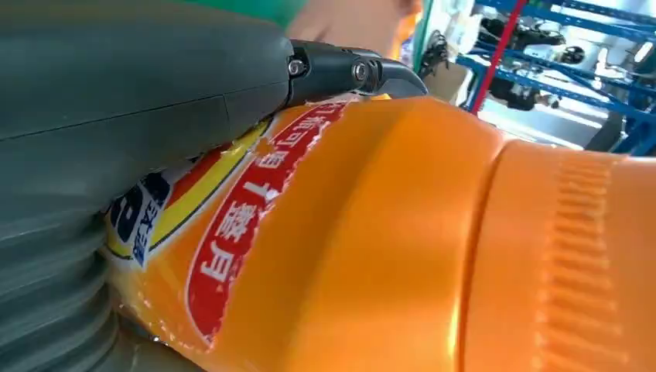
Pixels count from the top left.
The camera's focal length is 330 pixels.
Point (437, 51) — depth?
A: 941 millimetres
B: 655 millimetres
A
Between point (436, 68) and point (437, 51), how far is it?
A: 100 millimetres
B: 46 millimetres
B
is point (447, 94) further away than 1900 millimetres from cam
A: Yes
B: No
B
